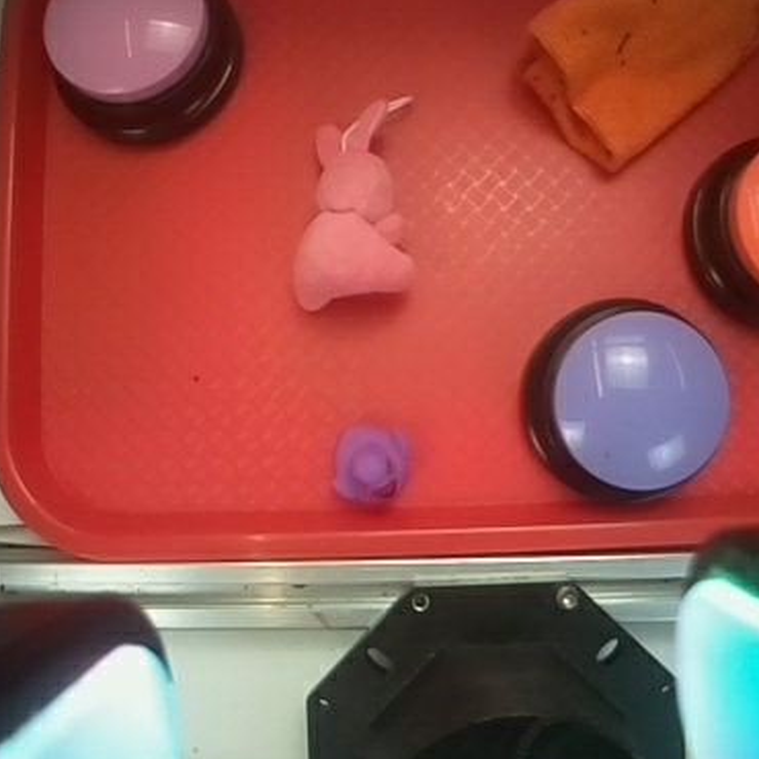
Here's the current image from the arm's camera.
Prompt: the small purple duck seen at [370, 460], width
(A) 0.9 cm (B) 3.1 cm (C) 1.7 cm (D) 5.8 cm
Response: (B)

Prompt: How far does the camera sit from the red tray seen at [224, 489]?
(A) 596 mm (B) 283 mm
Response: (B)

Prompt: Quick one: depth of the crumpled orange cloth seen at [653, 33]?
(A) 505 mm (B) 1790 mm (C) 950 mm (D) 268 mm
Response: (D)

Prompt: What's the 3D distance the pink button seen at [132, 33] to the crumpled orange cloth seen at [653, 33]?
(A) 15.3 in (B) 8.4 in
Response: (B)

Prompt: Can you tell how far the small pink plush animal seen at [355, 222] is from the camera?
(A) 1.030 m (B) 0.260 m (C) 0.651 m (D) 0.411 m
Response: (B)

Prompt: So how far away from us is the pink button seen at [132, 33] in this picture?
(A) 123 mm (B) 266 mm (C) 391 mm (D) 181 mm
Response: (B)

